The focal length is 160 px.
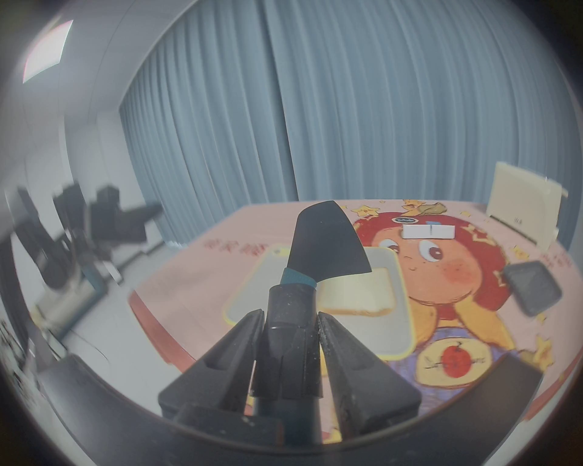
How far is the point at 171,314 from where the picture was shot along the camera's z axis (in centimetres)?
22.1

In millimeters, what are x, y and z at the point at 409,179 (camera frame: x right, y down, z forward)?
(724, -330, 794)

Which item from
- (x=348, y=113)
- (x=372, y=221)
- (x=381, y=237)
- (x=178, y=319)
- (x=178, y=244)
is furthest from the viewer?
(x=178, y=244)

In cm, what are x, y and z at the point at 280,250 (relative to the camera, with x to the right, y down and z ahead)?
(-2.3, 3.8, 33.6)

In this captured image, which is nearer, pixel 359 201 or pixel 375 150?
pixel 359 201

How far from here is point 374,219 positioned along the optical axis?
38.0 centimetres

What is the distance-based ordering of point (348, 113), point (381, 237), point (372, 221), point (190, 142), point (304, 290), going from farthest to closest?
point (190, 142)
point (348, 113)
point (372, 221)
point (381, 237)
point (304, 290)

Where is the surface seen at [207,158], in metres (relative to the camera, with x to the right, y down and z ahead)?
(-0.782, -0.692, 1.278)

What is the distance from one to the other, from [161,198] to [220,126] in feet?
5.261

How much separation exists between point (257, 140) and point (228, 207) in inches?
28.21

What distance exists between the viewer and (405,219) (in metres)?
0.347

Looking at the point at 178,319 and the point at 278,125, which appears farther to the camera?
the point at 278,125

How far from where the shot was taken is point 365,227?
355mm

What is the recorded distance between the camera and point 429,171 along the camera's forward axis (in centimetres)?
71.5

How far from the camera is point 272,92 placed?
0.804m

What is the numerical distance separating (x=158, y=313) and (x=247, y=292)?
0.188 meters

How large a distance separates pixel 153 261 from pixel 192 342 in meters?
2.959

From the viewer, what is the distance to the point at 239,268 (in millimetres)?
309

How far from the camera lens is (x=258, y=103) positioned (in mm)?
872

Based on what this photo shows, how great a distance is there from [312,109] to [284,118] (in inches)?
7.75

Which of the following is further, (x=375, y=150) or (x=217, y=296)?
(x=375, y=150)

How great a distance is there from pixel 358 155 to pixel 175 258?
1.025 meters

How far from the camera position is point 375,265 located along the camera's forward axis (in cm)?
23.7
